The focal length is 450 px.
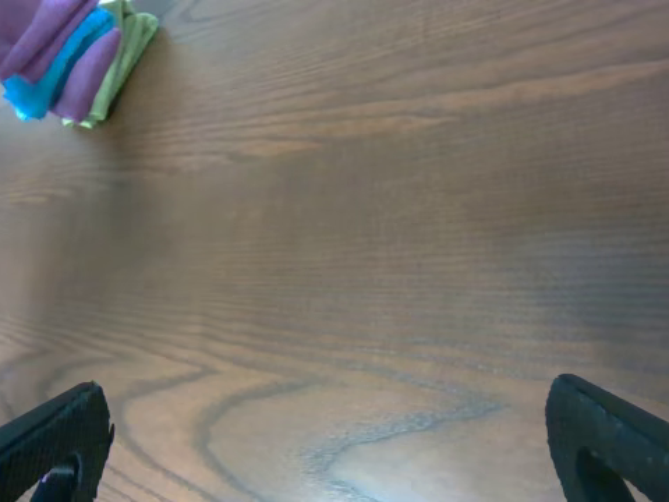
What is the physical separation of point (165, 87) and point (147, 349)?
1.026 ft

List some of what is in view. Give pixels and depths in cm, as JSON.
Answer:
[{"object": "green cloth", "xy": [127, 49], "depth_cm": 56.2}]

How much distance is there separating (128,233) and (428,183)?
0.985ft

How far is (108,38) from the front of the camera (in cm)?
52.8

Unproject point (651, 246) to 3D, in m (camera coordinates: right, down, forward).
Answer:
(0.152, -0.002, 0.222)

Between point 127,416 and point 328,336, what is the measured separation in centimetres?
18.3

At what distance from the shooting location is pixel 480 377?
236 mm

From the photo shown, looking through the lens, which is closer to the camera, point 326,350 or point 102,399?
point 102,399

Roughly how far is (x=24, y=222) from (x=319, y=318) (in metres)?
0.473

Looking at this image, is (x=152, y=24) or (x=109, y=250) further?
(x=152, y=24)

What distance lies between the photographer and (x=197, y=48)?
51.2 cm

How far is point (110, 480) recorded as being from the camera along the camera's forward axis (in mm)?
328

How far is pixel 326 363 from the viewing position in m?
0.281

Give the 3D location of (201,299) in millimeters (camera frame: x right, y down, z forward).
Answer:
(-105, 38, 354)

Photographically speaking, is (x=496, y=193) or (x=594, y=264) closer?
(x=594, y=264)

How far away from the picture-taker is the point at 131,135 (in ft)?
1.669

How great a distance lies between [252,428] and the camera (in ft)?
0.945

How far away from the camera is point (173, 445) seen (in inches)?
12.32
